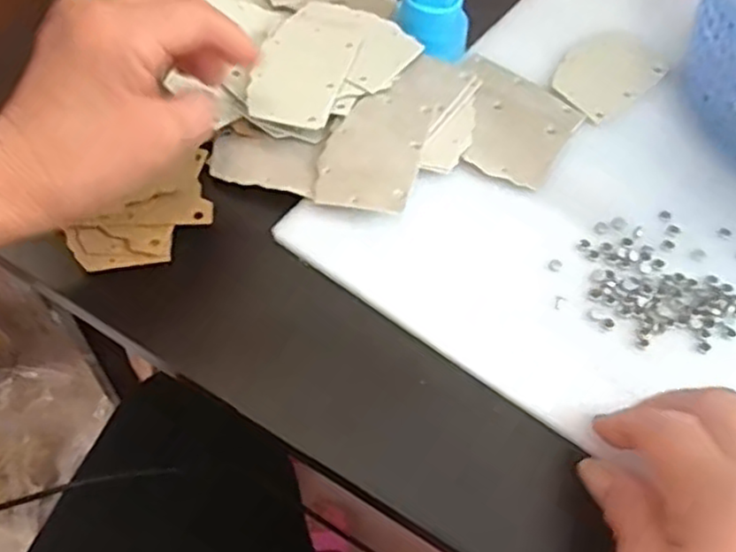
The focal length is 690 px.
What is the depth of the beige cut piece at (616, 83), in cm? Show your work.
Endpoints: (573, 106), (640, 40)
Real span: about 6.2 cm
Apparent span = sqrt((640 - 573)^2 + (106 - 40)^2) = 94 px
Depth = focal length * real span / apparent span = 690 * 6.2 / 94 = 45.5 cm
